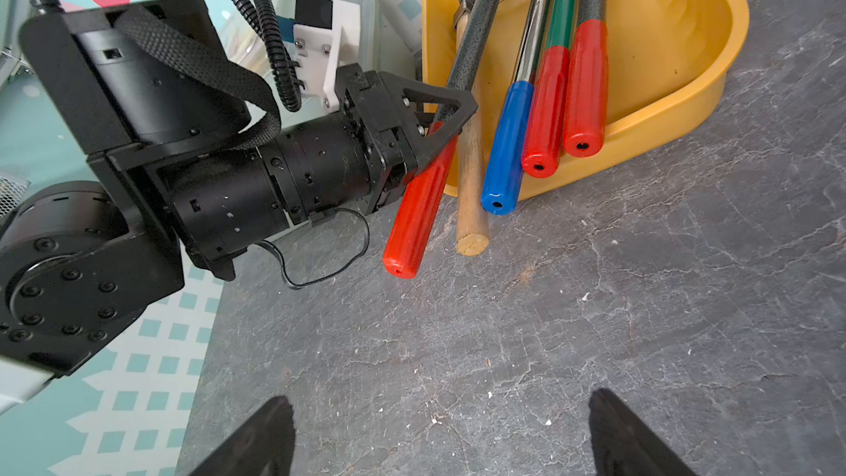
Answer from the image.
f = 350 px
Going by the hand-eye camera, the hand must shift toward the red handle located at (587, 62) up.
The lateral correction needed for the red handle located at (587, 62) is to the right.
Measured at the fingertips, my distance to the pale wooden handle located at (471, 218) is 0.161m.
The approach-axis offset between the TCP and the red handle located at (587, 62) is 0.208m.
